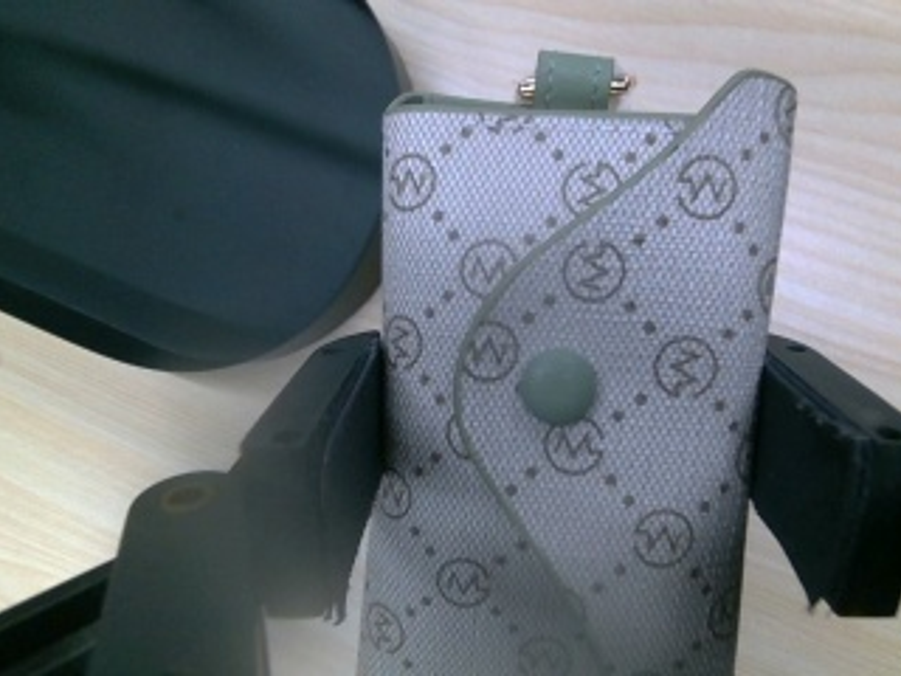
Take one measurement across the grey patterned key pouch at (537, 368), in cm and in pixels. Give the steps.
True size ≈ 4.7 cm
Edges: (388, 362), (757, 379)
Apparent size = √((757 − 388)² + (379 − 362)²) = 369 px
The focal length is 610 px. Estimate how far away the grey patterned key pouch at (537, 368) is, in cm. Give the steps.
Depth = focal length × true size / apparent size = 610 × 4.7 / 369 = 7.8 cm
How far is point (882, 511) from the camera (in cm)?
6.5
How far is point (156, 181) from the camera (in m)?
0.227
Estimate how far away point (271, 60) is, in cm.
21.9
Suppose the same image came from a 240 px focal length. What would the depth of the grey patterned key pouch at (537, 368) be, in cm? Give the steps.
Depth = focal length × true size / apparent size = 240 × 4.7 / 369 = 3.1 cm
